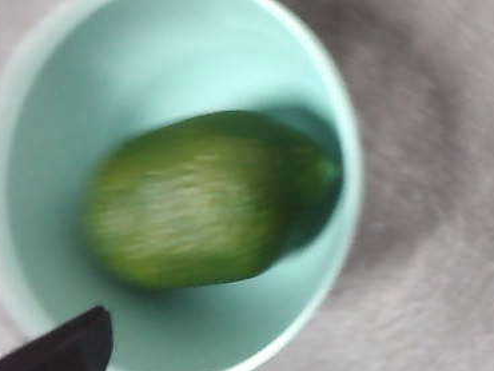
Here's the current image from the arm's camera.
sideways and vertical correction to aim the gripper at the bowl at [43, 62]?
Left by 8.8 centimetres / up by 3.9 centimetres
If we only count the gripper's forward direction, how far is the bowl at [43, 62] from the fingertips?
7.9 centimetres
